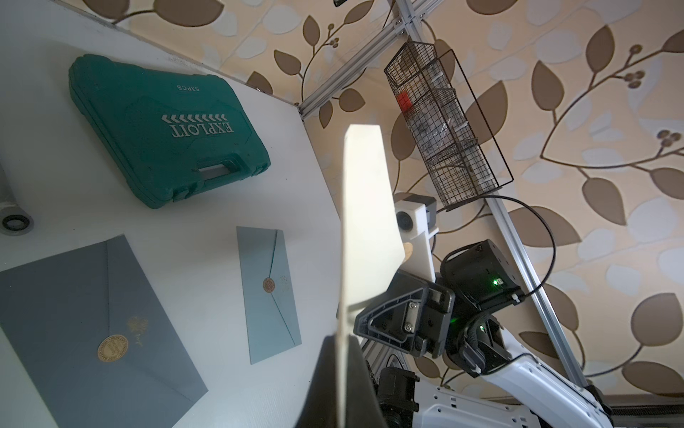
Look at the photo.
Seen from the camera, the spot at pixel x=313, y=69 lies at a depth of 71.9 cm.
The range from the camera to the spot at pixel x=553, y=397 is 31.3 cm.
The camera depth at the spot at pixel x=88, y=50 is 35.6 cm.
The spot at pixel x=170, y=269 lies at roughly 33.4 cm from the camera.
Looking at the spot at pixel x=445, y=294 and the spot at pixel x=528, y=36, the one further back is the spot at pixel x=528, y=36.
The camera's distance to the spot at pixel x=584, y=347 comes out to 55.7 cm.
